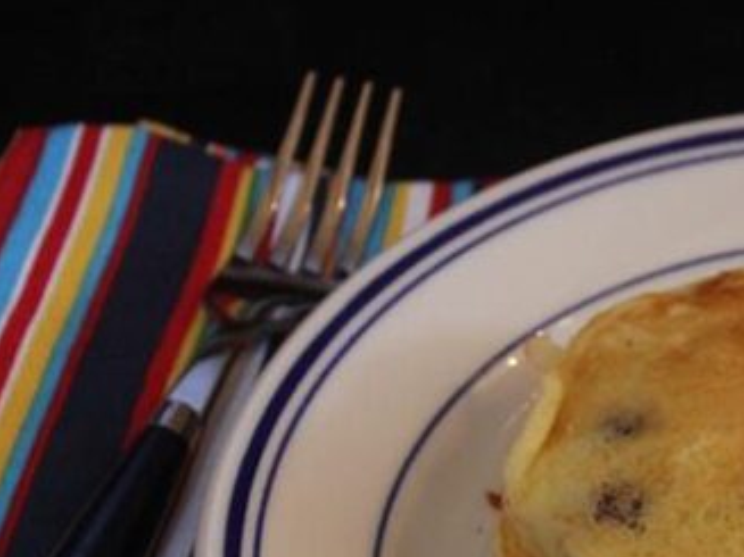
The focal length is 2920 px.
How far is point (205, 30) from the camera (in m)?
0.700
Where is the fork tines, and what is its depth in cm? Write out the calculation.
Location: (296, 210)
Edge pixels: (285, 271), (367, 82)
Size in the image = √((367 - 285)² + (271 - 82)²) = 206 px
Real size ≈ 4.3 cm
Depth = focal length × real size / size in the image = 2920 × 4.3 / 206 = 61.0 cm
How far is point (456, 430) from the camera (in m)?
0.542
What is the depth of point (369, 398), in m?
0.538
